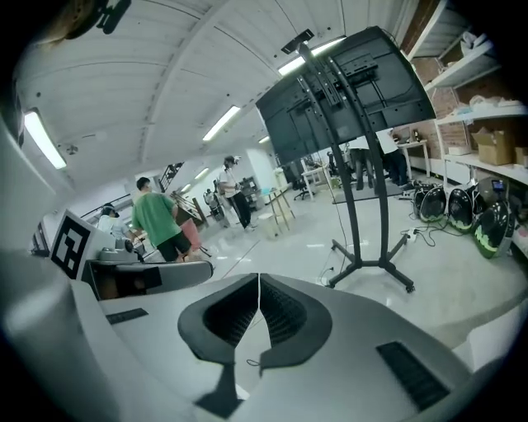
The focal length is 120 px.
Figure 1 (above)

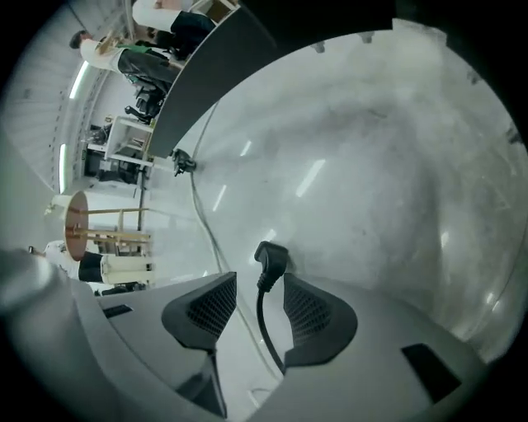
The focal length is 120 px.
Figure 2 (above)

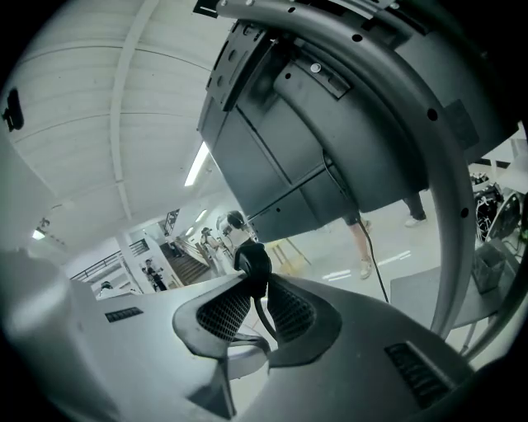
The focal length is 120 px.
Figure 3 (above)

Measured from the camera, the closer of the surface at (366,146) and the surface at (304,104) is the surface at (366,146).
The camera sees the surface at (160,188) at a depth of 2.51 m.
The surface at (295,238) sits 2.67 m from the camera.
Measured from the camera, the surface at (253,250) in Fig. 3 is 0.10 m away.
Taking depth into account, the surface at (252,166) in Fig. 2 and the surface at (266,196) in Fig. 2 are 0.04 m apart.
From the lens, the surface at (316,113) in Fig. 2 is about 0.08 m away.
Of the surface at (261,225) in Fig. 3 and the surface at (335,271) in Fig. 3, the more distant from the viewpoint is the surface at (335,271) in Fig. 3.
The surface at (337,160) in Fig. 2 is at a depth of 0.07 m.
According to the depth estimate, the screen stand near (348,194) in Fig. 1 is 0.53 m from the camera.
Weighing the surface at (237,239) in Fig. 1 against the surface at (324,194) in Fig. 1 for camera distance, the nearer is the surface at (237,239) in Fig. 1.
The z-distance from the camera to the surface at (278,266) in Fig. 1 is 1.13 m.
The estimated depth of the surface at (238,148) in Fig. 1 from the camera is 3.45 m.
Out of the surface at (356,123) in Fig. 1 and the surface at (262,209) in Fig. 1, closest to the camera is the surface at (356,123) in Fig. 1.
